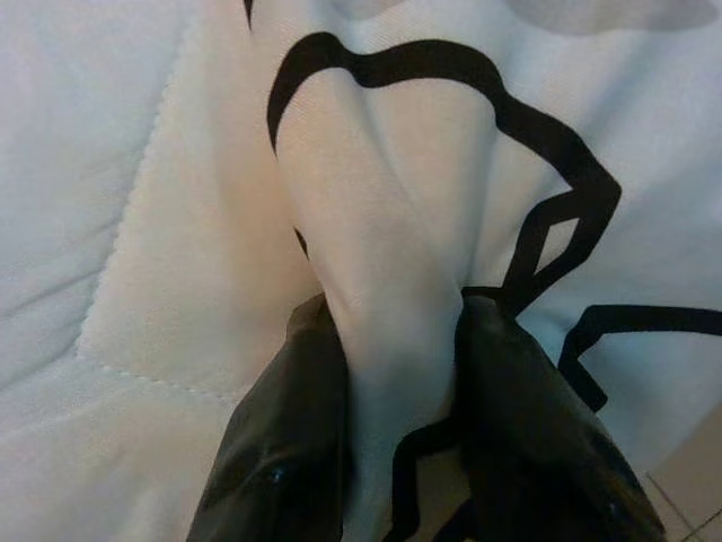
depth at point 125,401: 96 mm
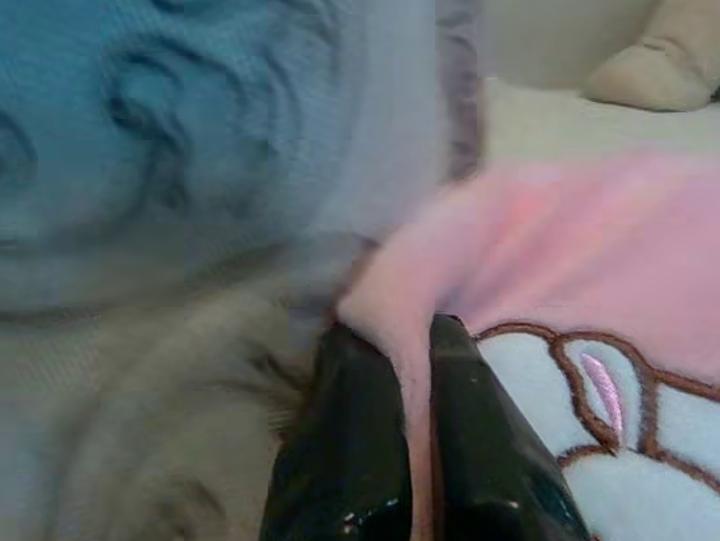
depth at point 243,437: 87 mm
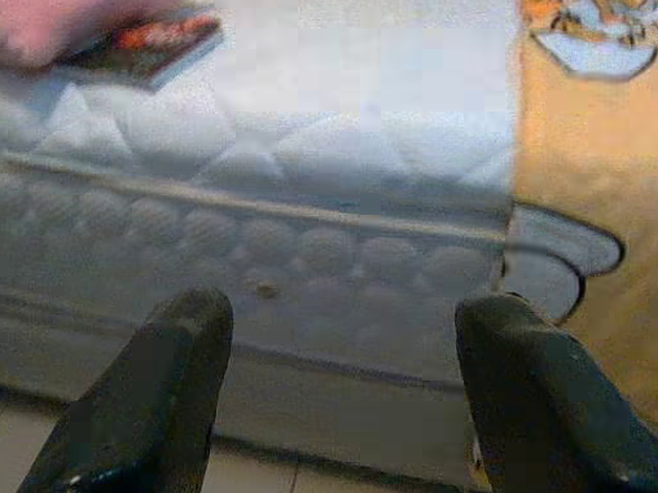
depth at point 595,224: 488 mm
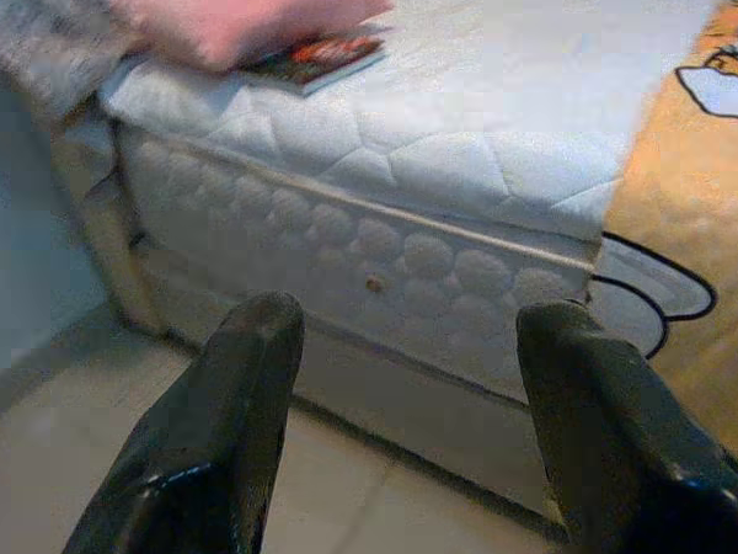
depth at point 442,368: 666 mm
